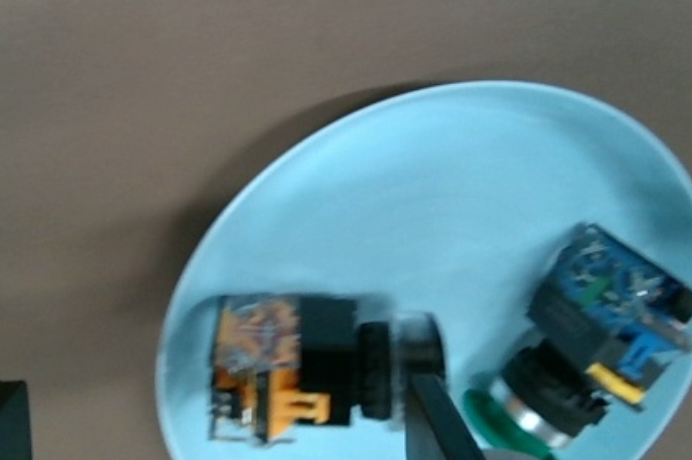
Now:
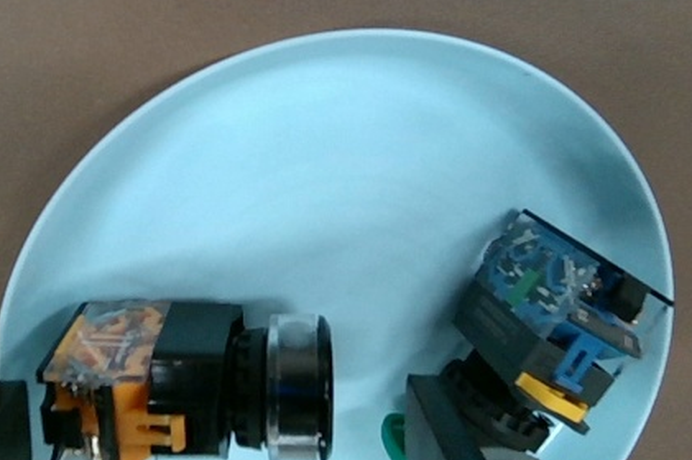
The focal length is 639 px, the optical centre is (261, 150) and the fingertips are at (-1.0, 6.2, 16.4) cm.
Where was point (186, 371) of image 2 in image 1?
[329, 359]
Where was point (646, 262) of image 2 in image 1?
out of view
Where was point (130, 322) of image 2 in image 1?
[266, 314]
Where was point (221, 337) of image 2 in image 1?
[351, 330]
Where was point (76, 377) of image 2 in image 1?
[237, 362]
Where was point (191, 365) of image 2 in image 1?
[333, 354]
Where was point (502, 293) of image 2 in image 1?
[573, 294]
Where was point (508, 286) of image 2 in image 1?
[578, 289]
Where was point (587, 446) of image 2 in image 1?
[632, 420]
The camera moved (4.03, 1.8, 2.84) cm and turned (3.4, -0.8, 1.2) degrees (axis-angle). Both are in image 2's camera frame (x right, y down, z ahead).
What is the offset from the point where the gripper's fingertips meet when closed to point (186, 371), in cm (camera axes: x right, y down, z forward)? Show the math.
In image 1: (329, 359)
Lens distortion: small
Without the rotation = (329, 359) rotated by (-3.4, 0.8, -1.2) degrees = (344, 401)
Shift in x = 344 - 186 = 158 px
Pixels from centre = 344 - 261 = 83 px
Depth = (focal length × move right - pixels from centre × move ahead) / shift = (639 × 4.03 - 83 × 2.84) / 158 = (2575.17 - 235.72) / 158 = 2339.45 / 158 = 14.8 cm
Right of the camera = (x - centre x) × depth / focal length = (186 - 261) × 14.8 / 639 = -1.7 cm
Down from the camera = (y - centre y) × depth / focal length = (371 - 150) × 14.8 / 639 = 5.1 cm
From the fingertips = (right, down, depth) - fingertips = (-1.7, 5.1, 14.8) - (-1.0, 6.2, 16.4) = (-0.7, -1.1, -1.6) cm
Between the fingers? maybe
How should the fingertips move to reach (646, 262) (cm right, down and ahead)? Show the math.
In image 1: out of view, so can't triangulate
Depth by eye ≈ 17.8 cm
Right of the camera ≈ 10.9 cm
Down from the camera ≈ 3.2 cm
From the fingertips = (right, down, depth) - fingertips = (10.9, 3.2, 17.8) - (-1.0, 6.2, 16.4) = (11.9, -3.0, 1.4) cm
Between the fingers? no
